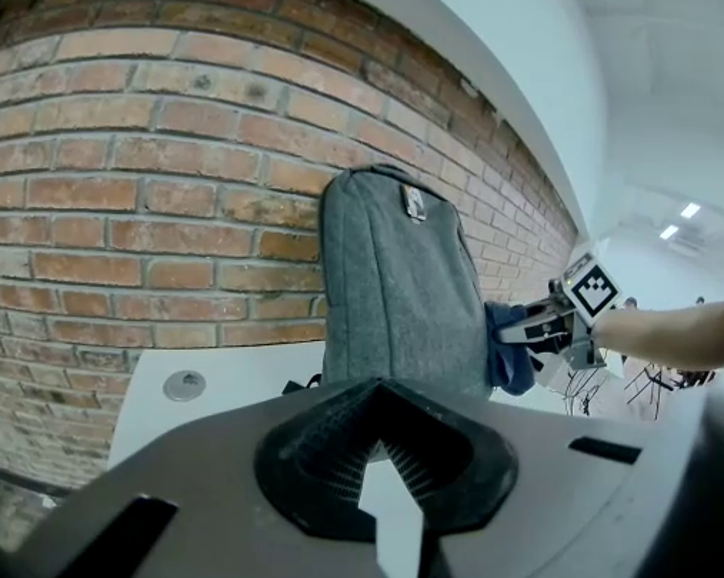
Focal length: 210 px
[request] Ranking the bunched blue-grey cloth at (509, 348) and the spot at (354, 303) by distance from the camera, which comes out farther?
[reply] Probably the bunched blue-grey cloth at (509, 348).
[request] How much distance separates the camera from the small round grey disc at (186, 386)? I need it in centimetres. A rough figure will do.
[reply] It's 27 centimeters away.
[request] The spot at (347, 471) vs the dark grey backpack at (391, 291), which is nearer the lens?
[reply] Pretty sure it's the spot at (347, 471).
